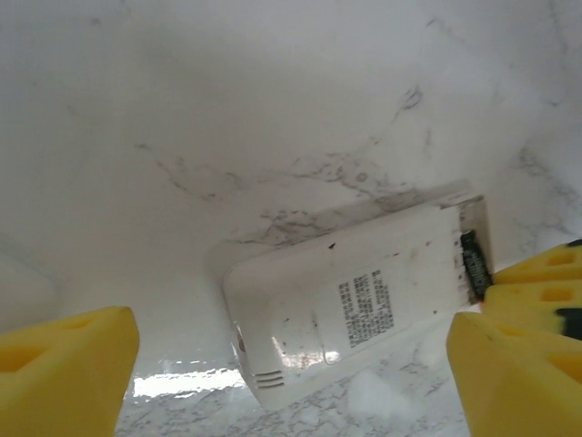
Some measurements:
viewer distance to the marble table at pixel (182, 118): 4.6 in
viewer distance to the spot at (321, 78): 5.4 in
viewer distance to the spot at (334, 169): 5.6 in
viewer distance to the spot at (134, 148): 4.4 in
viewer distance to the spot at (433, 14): 6.3 in
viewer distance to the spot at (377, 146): 6.0 in
